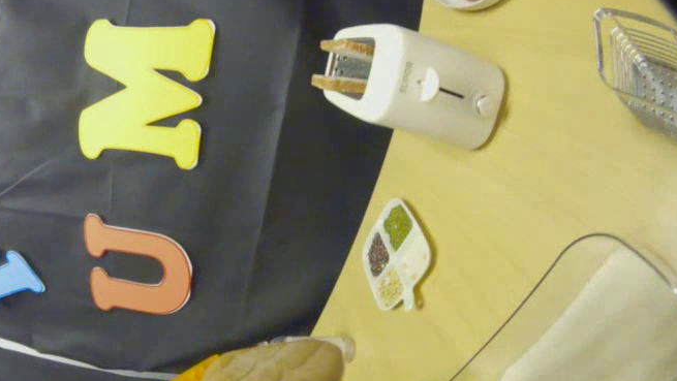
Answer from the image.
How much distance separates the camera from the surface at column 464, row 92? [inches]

13.3 in.

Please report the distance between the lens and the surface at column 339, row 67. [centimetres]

44.9 cm.

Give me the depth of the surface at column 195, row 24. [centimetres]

55.3 cm.

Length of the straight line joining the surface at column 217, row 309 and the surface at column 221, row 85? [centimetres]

63.1 cm.

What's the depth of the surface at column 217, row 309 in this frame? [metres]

0.788 m.

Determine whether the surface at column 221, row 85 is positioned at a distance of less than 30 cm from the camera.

No.

